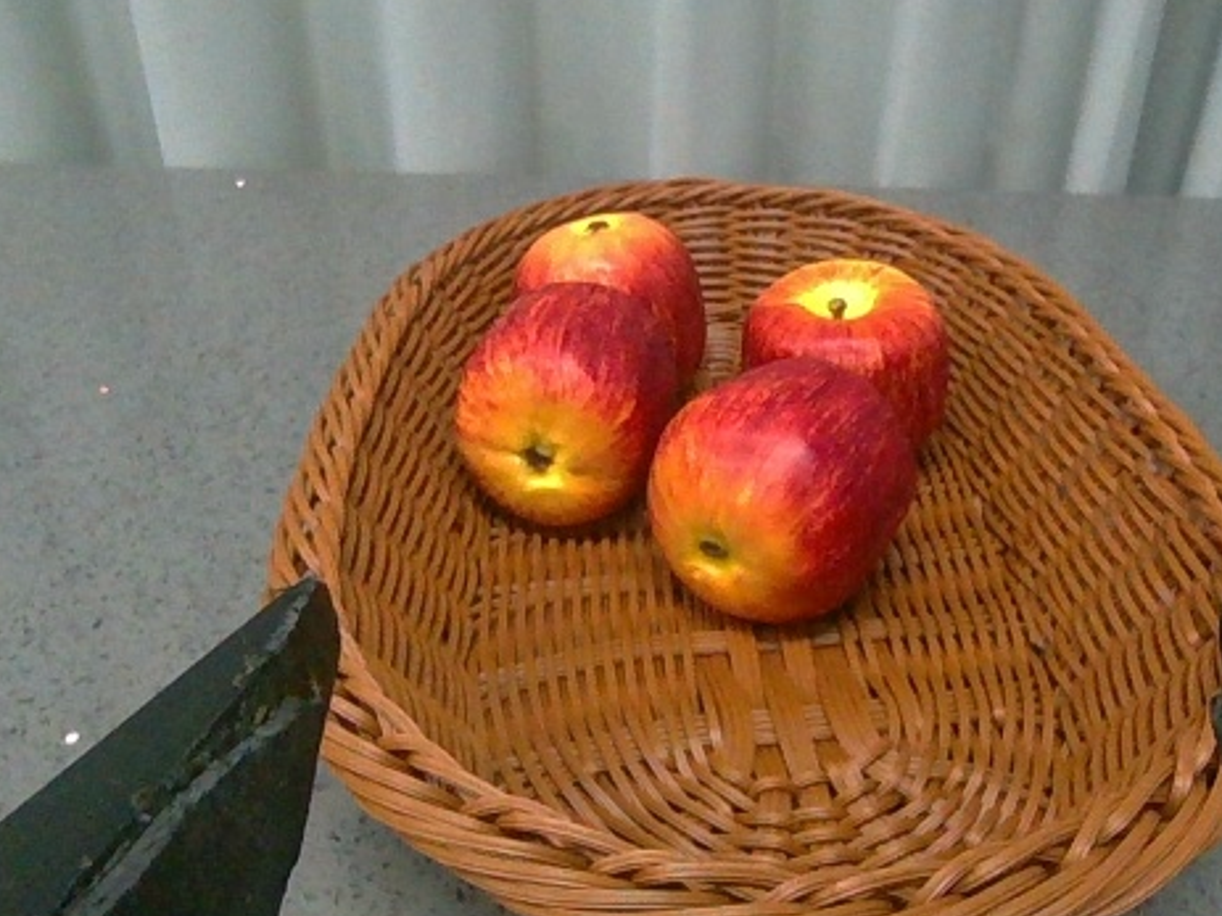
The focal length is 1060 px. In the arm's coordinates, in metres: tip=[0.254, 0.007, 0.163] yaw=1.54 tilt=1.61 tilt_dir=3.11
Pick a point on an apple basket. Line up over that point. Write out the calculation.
Apple basket: at (927, 780)
Where the gripper would land: below the picture
Error right in the picture ≈ 0.057 m
Error up in the picture ≈ 0.098 m
Picture right, in the arm's axes = (cos(yaw), sin(yaw)) = (cos(1.54), sin(1.54)) = (0.031, 1.000)
Picture up, in the arm's axes = (-sin(yaw), cos(yaw)) = (-1.000, 0.031)
Move = error right · picture right + error up · picture up = 0.057 · (0.031, 1.000) + 0.098 · (-1.000, 0.031) = (-0.096, 0.060) m
Target = tip + move = (0.254, 0.007) + (-0.096, 0.060) = (0.158, 0.067) m
Distance to move = √((-0.096)² + 0.060²) = 0.113 m
Already lined up (within 0.02 m)? 0.113 ≥ 0.02, so no
